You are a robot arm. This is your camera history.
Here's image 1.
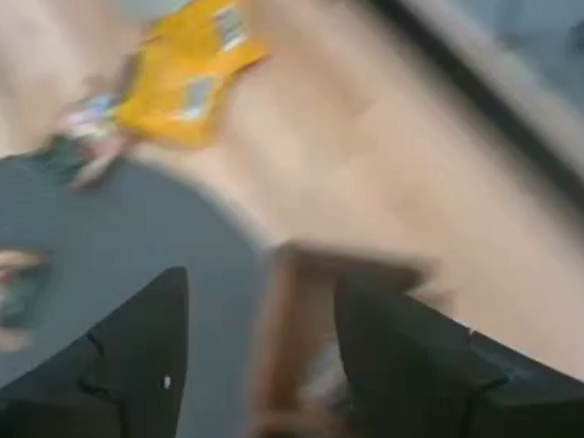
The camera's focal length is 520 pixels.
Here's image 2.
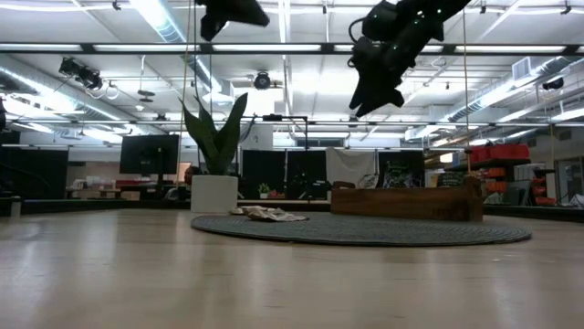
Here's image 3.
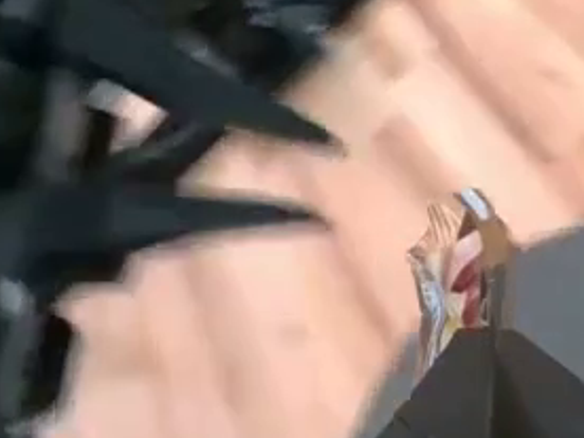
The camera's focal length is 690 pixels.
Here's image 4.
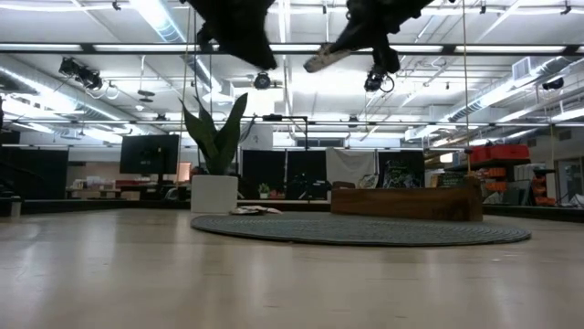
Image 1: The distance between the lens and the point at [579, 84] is 120.0 cm.
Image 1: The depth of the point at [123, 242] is 32.5 cm.
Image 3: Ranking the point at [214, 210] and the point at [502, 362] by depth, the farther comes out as the point at [214, 210].
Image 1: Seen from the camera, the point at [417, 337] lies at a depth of 7.8 cm.
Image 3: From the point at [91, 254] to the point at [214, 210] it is 3.8 cm.
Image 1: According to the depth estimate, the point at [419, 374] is 7.6 cm from the camera.
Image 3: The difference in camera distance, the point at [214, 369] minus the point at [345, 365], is 8.1 cm.
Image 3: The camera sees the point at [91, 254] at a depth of 20.4 cm.
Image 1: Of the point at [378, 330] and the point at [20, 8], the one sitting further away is the point at [20, 8].
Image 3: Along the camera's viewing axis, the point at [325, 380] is 45.4 cm out.
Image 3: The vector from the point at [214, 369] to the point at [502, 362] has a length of 45.9 cm.
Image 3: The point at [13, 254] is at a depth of 19.7 cm.
